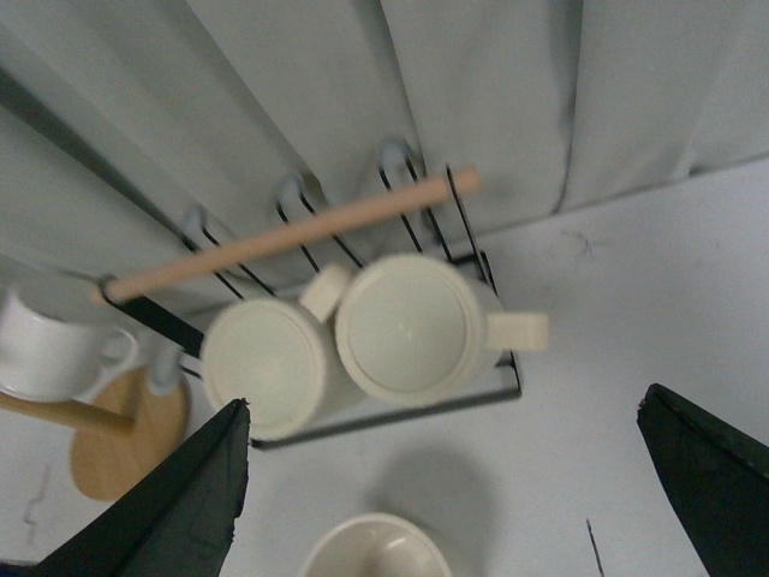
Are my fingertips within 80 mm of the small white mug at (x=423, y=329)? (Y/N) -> N.
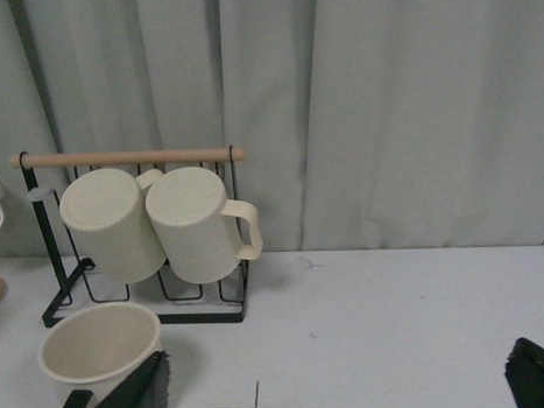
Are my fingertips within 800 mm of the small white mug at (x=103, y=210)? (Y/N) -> Y.
